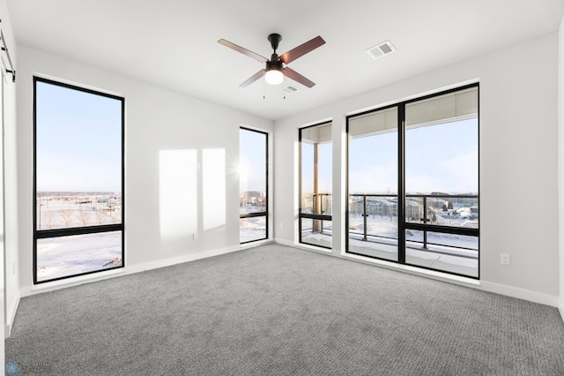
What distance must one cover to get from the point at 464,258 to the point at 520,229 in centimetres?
146

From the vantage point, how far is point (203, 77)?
11.9ft

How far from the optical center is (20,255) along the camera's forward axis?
2816 millimetres

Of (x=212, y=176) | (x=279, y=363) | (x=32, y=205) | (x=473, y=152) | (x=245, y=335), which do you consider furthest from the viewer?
(x=212, y=176)

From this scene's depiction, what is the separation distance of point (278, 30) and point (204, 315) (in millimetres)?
2852

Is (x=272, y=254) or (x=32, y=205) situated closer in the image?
(x=32, y=205)

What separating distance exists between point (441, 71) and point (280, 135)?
3121 mm

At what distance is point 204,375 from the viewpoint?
163 cm

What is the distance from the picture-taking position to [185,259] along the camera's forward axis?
419 centimetres

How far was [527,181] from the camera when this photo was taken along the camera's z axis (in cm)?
274

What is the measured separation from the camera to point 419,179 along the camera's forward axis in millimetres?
3957

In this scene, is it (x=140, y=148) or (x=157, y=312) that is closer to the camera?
(x=157, y=312)

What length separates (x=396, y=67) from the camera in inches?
131

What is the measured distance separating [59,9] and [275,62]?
6.41 feet

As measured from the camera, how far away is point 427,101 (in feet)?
12.4

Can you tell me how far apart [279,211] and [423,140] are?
302 centimetres

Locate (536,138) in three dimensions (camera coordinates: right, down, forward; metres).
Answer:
(2.66, -0.52, 2.69)

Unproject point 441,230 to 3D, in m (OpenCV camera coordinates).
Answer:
(2.16, 0.58, 3.47)

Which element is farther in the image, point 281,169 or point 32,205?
point 281,169

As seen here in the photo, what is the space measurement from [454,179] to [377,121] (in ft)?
5.04

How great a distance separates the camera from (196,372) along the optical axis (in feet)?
5.46

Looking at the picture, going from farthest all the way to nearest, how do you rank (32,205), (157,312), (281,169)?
(281,169) → (32,205) → (157,312)

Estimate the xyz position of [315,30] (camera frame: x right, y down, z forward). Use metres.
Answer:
(0.33, -1.57, 2.57)
